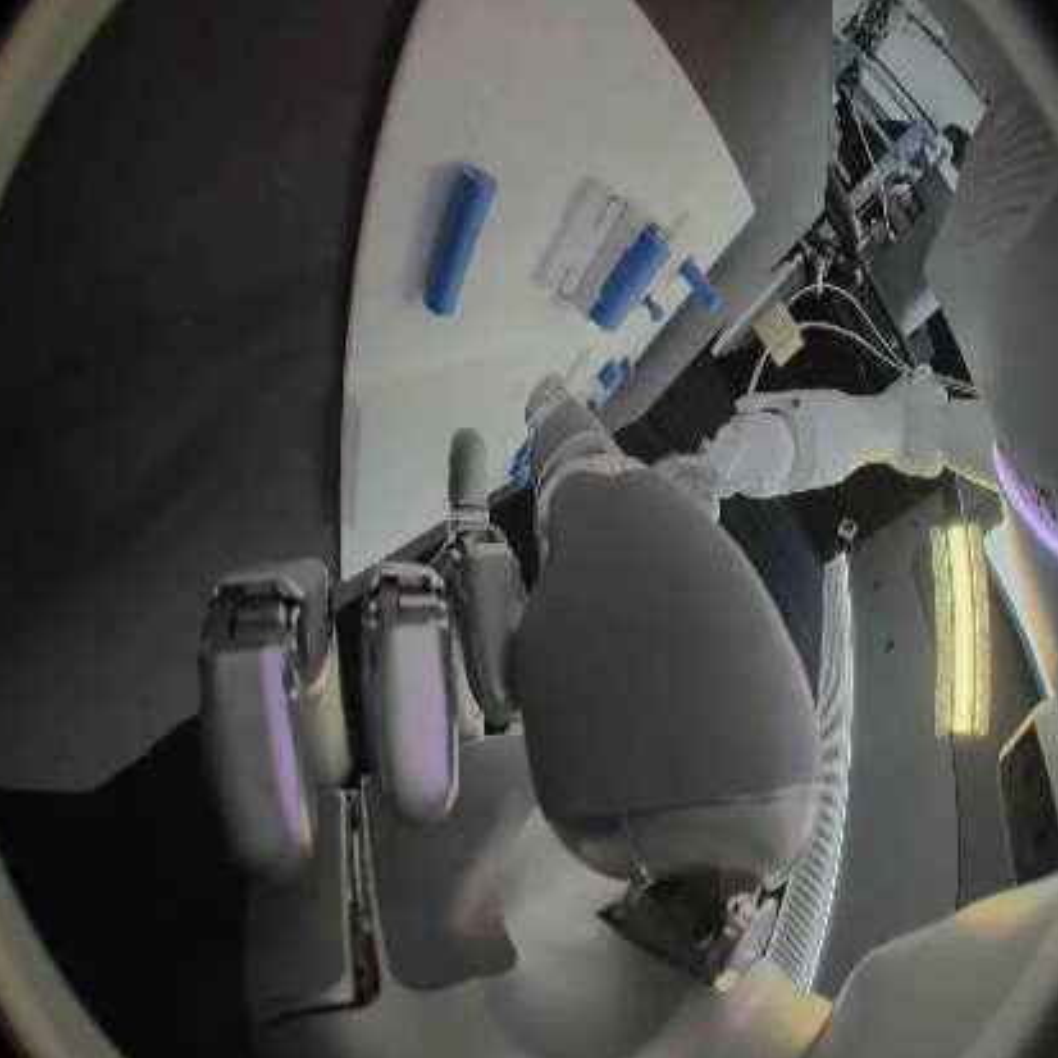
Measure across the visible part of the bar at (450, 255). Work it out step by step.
True span ≈ 4.9 cm
Endpoints: (432, 311), (478, 170)
Apparent span = √((478 − 432)² + (311 − 170)²) = 148 px
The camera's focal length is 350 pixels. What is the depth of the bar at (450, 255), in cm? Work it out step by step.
Distance from the camera = focal length × true span ÷ apparent span = 350 × 4.9 ÷ 148 = 11.6 cm
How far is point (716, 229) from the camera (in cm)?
25.6
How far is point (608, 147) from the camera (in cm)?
12.7
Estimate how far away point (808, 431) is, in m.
0.362
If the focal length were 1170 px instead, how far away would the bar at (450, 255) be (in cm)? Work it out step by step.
Distance from the camera = focal length × true span ÷ apparent span = 1170 × 4.9 ÷ 148 = 38.7 cm
